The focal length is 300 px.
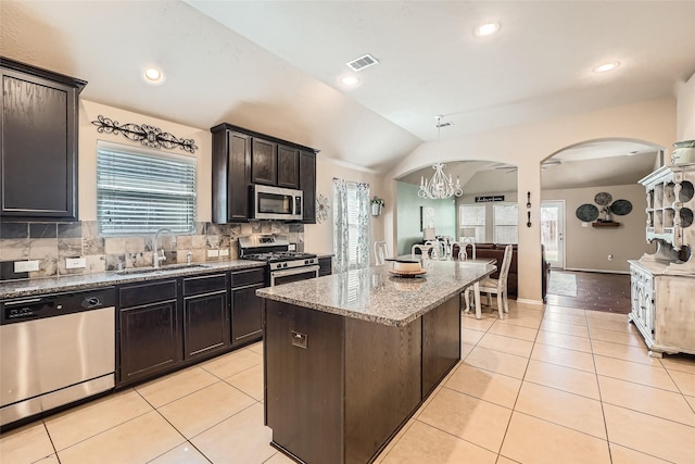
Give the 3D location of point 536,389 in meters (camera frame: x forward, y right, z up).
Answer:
(2.49, 1.55, -1.29)

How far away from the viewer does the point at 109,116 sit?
2943 mm

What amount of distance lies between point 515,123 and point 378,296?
4.74 meters

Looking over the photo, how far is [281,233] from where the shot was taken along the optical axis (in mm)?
4656

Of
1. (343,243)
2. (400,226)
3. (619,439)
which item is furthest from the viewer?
(400,226)

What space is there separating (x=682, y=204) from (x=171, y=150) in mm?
5393

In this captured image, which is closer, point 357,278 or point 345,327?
point 345,327

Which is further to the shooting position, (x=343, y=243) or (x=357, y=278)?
(x=343, y=243)

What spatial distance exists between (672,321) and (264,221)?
4690 millimetres

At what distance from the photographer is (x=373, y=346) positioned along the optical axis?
68.8 inches

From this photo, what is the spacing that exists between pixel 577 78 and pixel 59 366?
571 centimetres

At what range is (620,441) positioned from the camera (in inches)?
74.2

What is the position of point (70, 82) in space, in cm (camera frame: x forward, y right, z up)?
(239, -218, 118)

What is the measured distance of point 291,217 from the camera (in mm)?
4320

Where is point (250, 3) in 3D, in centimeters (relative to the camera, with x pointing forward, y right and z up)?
(239, -76, 179)

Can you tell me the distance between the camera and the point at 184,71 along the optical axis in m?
2.91

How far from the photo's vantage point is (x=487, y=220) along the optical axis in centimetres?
1031

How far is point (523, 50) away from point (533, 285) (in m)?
3.59

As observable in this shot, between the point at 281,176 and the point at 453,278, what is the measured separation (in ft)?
9.11

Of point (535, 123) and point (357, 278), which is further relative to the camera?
point (535, 123)

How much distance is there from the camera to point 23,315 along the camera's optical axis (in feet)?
6.68

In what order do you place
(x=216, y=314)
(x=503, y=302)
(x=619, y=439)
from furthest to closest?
(x=503, y=302), (x=216, y=314), (x=619, y=439)

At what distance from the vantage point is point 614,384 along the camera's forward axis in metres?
2.56
